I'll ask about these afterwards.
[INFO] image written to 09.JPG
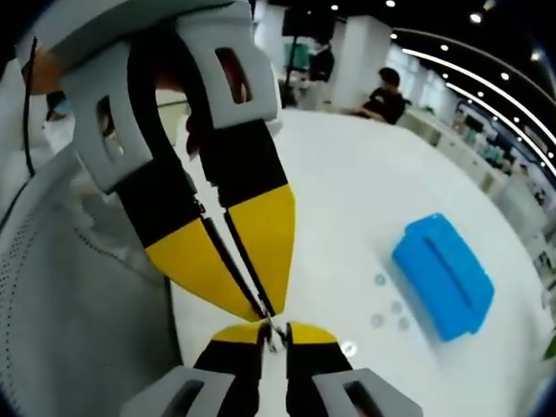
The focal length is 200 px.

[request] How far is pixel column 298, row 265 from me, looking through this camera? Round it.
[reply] About 0.23 m from the camera.
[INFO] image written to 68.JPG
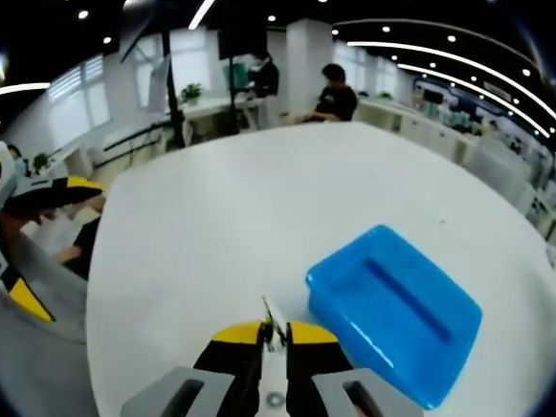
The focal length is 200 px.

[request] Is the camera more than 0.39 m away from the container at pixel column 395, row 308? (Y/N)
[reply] N.
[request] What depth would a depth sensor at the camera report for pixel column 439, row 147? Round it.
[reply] 1.72 m.
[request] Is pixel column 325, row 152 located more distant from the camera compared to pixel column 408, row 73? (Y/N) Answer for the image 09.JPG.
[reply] N.
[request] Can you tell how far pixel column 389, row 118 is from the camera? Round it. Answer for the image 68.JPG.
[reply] Somewhere near 2.90 m.
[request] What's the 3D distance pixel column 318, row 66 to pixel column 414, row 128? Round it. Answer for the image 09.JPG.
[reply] That's roughly 2.07 m.
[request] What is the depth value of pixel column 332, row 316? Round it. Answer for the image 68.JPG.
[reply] Pixel column 332, row 316 sits about 0.15 m away.
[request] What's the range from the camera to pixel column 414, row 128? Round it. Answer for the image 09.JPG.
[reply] 2.75 m.
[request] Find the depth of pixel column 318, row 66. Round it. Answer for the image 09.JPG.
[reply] It's 1.95 m away.
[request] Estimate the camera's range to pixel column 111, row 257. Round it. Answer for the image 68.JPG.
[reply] I'd estimate 0.24 m.
